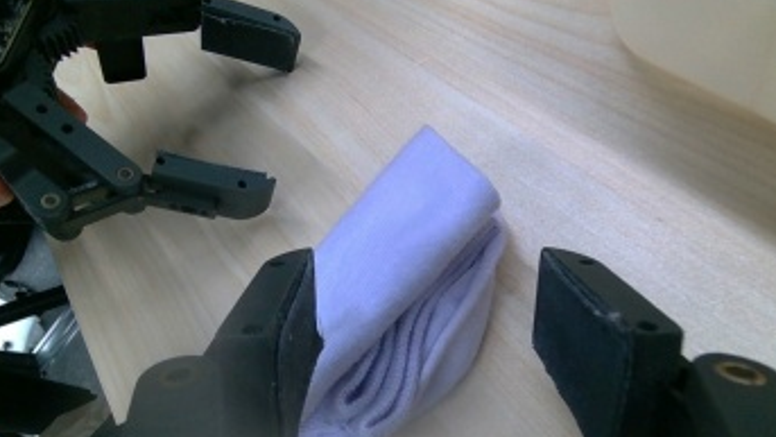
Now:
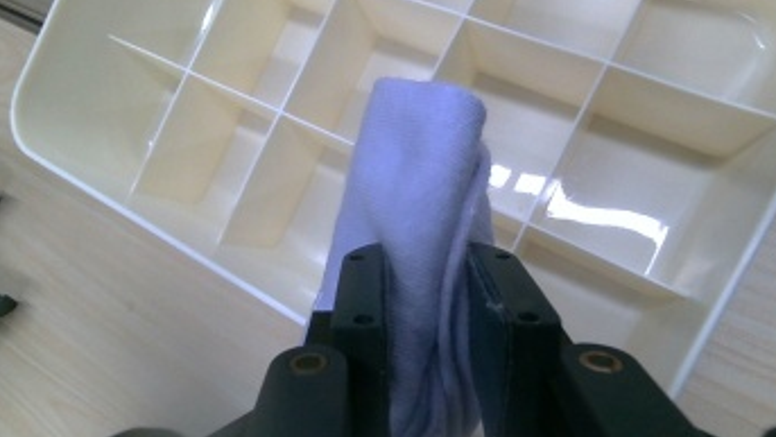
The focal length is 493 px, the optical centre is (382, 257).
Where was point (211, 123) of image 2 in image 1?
out of view
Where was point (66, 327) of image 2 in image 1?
hidden
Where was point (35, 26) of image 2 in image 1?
out of view
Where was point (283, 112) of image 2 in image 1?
out of view
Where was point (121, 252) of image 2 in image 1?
[507, 180]
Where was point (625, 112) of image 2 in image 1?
out of view
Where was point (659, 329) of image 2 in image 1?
out of view
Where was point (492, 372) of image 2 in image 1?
on the gripper
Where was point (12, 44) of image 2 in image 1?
out of view
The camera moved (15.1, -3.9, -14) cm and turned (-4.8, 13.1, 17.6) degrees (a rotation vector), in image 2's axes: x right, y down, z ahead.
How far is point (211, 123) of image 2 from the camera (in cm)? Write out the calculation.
Same point in image 1: out of view, so can't triangulate
Depth by eye ≈ 25.8 cm
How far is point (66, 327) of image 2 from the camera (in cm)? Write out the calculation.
Same point in image 1: hidden, so can't triangulate
Depth by eye ≈ 30.4 cm
